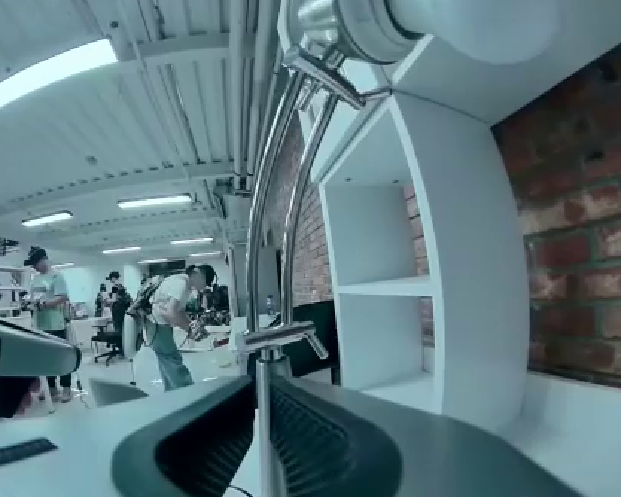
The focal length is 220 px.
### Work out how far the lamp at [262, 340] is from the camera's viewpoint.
Approx. 12.7 centimeters

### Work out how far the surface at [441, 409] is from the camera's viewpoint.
Approx. 21.3 centimeters

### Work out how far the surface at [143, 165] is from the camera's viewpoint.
Approx. 243.8 centimeters

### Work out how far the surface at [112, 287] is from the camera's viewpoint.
Approx. 265.0 centimeters

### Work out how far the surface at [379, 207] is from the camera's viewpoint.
Approx. 53.7 centimeters

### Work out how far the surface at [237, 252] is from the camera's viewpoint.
Approx. 232.1 centimeters

